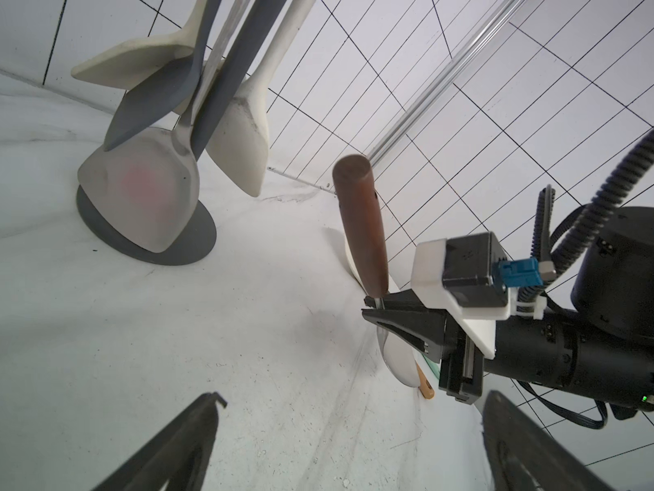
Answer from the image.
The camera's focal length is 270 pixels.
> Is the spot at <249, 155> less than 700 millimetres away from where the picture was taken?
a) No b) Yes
b) Yes
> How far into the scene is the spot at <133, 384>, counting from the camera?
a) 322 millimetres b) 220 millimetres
b) 220 millimetres
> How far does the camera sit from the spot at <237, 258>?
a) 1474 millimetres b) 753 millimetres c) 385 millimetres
c) 385 millimetres
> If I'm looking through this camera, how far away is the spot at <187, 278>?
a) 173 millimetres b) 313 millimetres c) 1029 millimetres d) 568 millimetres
b) 313 millimetres
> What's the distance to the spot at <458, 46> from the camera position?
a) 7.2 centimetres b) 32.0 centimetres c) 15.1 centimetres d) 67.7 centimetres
d) 67.7 centimetres
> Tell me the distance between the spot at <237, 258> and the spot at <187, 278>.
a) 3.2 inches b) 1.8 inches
a) 3.2 inches
